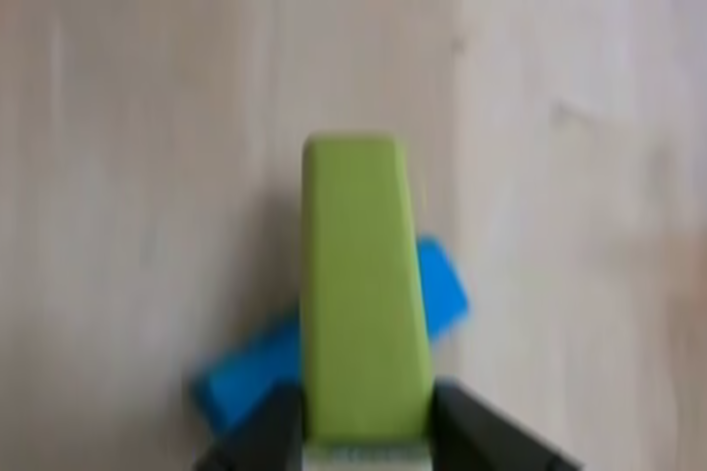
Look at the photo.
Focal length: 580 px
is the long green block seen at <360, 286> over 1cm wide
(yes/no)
Yes.
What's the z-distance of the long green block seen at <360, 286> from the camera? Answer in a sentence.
The camera sees the long green block seen at <360, 286> at a depth of 11.2cm.
